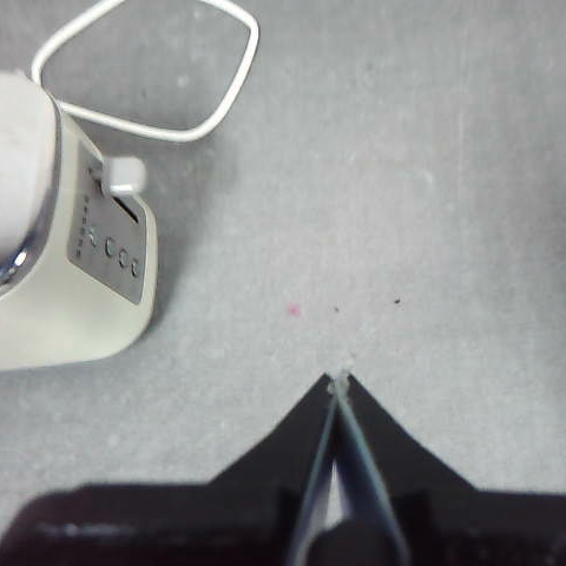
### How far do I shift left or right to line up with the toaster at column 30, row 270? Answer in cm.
17.0 centimetres left

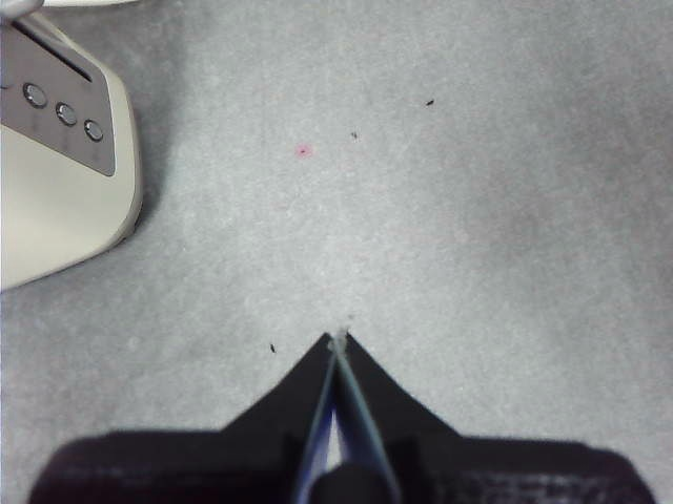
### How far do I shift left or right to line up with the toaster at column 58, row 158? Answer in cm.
15.7 centimetres left

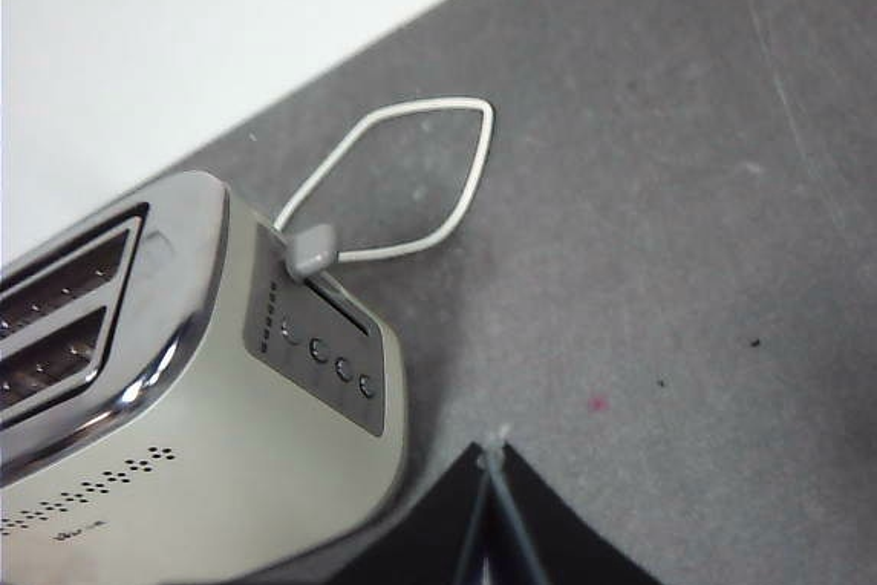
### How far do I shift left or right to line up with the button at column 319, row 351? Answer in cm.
9.3 centimetres left

